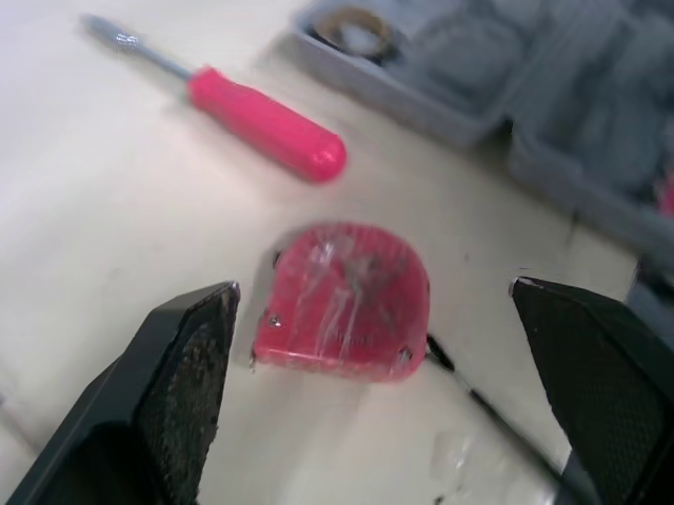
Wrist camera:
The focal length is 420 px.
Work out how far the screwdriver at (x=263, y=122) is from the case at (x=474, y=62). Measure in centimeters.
11.2
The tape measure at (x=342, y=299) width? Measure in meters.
0.055
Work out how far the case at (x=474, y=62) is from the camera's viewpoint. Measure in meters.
0.207
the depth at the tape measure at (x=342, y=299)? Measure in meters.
0.143
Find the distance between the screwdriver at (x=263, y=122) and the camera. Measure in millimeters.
180
